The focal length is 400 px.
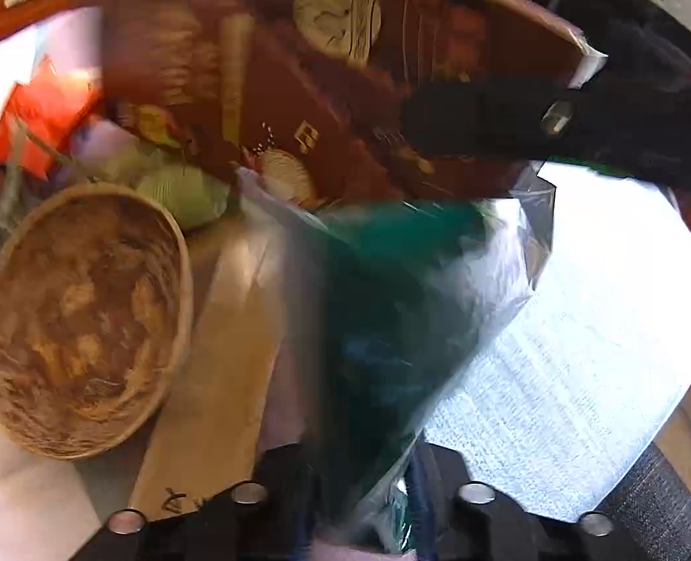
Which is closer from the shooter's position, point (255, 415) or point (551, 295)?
point (255, 415)

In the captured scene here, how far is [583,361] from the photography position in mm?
161

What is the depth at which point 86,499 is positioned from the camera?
0.100 m

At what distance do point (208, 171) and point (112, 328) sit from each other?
81 millimetres

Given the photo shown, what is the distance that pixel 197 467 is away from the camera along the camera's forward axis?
0.113 m

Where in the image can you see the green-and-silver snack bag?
(403, 313)

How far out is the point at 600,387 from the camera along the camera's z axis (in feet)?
0.509

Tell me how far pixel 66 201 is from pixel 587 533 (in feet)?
0.648

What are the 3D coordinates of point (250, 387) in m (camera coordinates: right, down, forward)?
(-0.033, 0.036, 0.131)

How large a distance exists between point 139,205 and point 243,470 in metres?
0.101

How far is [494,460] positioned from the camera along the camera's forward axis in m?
0.130

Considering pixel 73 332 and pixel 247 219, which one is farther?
pixel 247 219

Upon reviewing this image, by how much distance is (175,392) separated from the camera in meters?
0.125

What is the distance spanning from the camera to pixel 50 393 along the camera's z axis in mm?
115

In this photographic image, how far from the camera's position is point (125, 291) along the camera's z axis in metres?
0.140

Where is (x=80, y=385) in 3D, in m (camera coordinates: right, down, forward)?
(-0.097, 0.035, 0.119)

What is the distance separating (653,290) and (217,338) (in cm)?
24.8

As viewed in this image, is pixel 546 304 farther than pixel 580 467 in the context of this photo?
Yes
